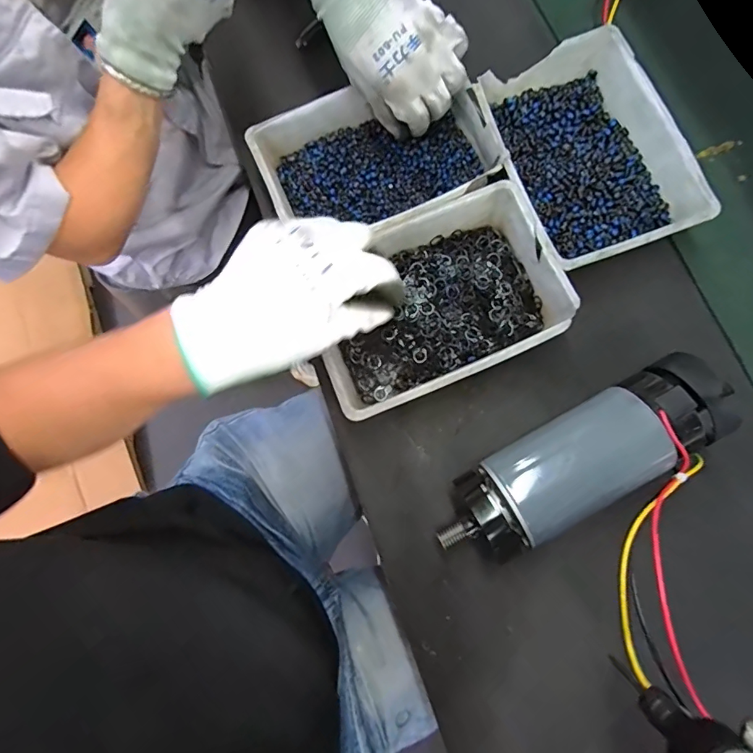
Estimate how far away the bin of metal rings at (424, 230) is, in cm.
39.4
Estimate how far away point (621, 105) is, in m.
0.388
